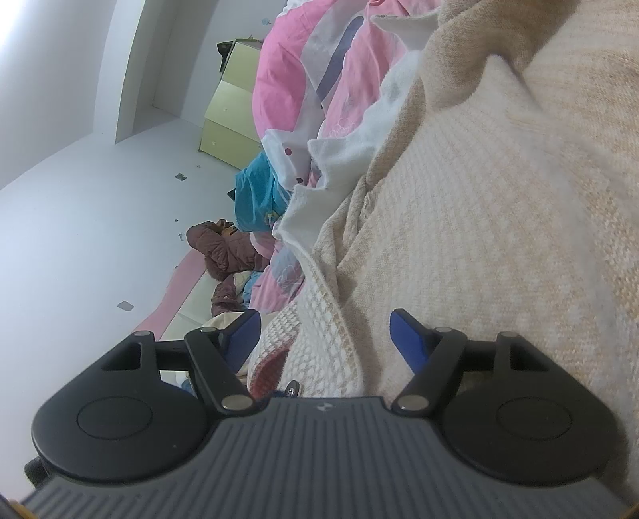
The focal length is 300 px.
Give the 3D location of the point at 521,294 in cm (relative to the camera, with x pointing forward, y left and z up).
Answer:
(10.1, -7.9, -1.6)

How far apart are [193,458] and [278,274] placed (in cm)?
80.7

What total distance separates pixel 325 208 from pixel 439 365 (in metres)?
0.458

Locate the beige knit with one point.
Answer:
[499,200]

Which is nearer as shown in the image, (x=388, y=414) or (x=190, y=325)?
(x=388, y=414)

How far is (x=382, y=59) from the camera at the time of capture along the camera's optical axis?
1.549 ft

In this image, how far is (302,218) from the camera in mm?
506

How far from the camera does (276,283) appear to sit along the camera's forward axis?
834 millimetres

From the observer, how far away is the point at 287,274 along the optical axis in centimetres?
82.9

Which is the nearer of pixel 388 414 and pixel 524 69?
pixel 388 414

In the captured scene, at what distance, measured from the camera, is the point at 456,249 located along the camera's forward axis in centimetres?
17.0

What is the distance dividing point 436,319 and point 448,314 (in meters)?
0.010

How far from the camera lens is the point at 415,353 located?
0.343 feet

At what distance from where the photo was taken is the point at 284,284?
32.64 inches

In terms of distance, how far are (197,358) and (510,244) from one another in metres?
0.134

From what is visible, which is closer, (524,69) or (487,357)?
(487,357)

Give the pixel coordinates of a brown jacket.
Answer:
(228, 247)

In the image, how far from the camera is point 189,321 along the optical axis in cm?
138.5

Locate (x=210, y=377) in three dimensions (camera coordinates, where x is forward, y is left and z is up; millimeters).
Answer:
(67, 29, -31)
